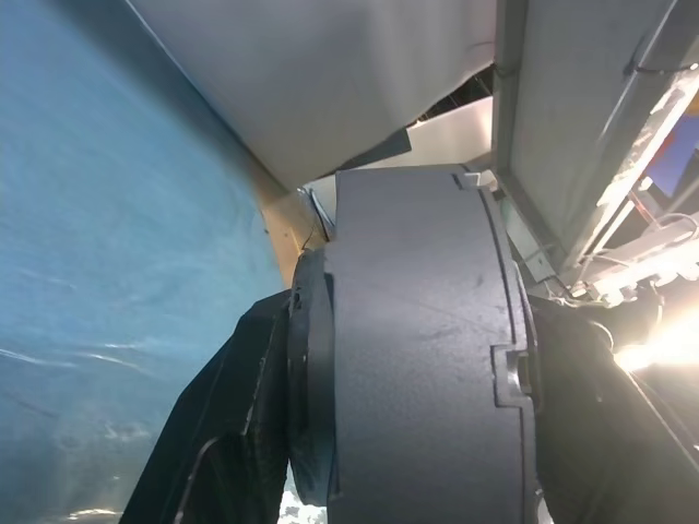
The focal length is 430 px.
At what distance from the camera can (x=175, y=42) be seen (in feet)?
1.618

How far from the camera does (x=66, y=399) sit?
16.7 centimetres

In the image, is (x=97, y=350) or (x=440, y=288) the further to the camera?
(x=97, y=350)

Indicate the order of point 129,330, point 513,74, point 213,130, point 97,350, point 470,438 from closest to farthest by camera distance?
point 470,438 → point 97,350 → point 129,330 → point 213,130 → point 513,74

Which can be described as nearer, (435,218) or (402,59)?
(435,218)

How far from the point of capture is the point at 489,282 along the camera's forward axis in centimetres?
7.3

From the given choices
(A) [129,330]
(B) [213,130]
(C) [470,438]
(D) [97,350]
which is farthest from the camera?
(B) [213,130]

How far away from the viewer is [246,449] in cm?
6.1

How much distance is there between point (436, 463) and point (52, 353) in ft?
0.567

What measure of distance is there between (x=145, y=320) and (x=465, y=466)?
21.9 cm

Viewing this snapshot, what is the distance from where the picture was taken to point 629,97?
0.401 m

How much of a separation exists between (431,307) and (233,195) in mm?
466

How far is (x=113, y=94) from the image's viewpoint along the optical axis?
1.111 feet

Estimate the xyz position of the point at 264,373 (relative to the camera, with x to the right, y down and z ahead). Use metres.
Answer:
(-0.014, 0.018, 0.069)

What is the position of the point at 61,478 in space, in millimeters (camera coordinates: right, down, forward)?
(-104, 76, 151)

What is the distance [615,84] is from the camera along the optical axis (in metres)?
0.412

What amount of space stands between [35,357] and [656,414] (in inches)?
7.71

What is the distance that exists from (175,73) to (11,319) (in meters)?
0.445

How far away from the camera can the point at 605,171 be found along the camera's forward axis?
509 millimetres

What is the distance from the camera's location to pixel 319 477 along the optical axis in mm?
75

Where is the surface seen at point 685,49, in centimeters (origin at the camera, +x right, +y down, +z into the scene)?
(25.1, -16.3, 31.7)

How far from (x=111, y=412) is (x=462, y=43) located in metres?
0.712

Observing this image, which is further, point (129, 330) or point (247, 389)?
point (129, 330)
